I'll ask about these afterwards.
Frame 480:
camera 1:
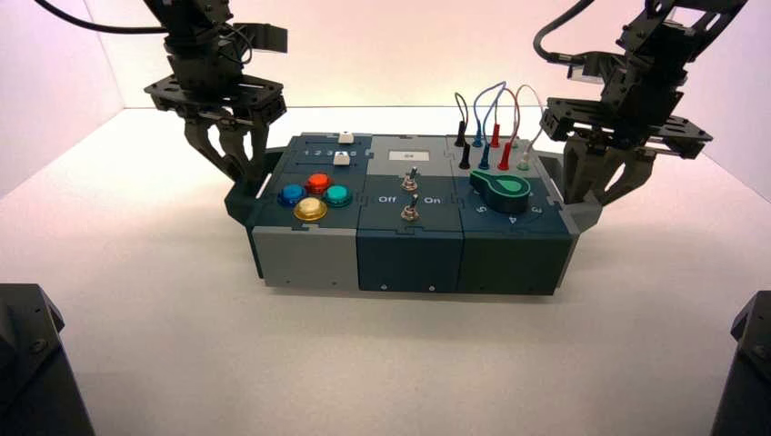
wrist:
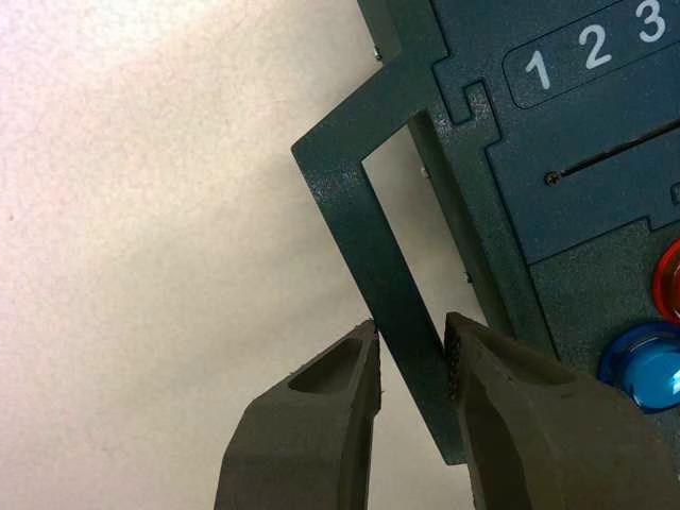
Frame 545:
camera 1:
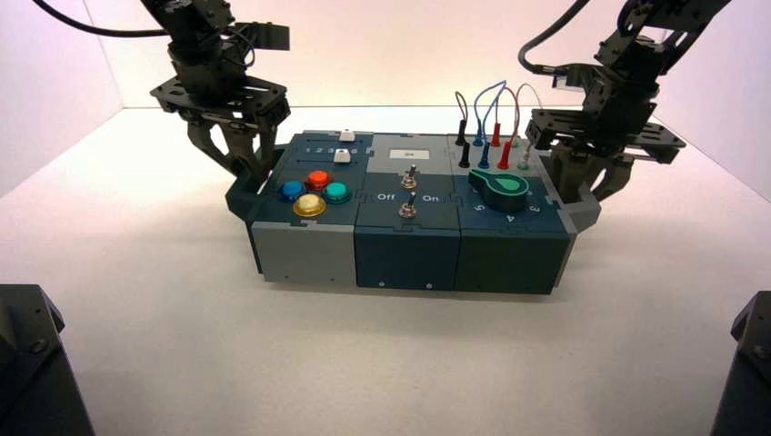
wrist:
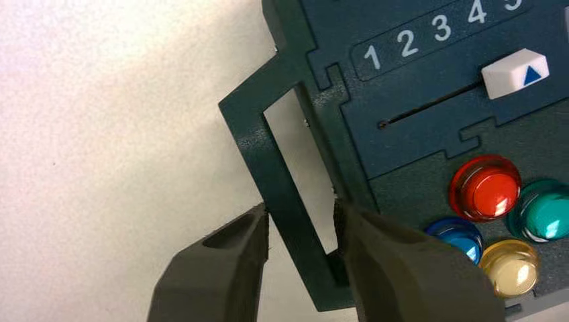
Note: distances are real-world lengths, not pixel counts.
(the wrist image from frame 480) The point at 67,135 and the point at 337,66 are 0.118m apart.
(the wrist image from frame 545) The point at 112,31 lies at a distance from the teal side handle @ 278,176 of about 0.160m.
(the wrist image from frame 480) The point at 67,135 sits 0.204m from the camera.
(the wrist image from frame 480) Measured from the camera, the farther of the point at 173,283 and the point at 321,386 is the point at 173,283.
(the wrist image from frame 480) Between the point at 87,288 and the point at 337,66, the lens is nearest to the point at 337,66.
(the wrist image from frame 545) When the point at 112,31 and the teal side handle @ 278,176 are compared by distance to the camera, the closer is the teal side handle @ 278,176.
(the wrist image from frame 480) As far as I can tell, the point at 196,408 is 0.248m from the camera.
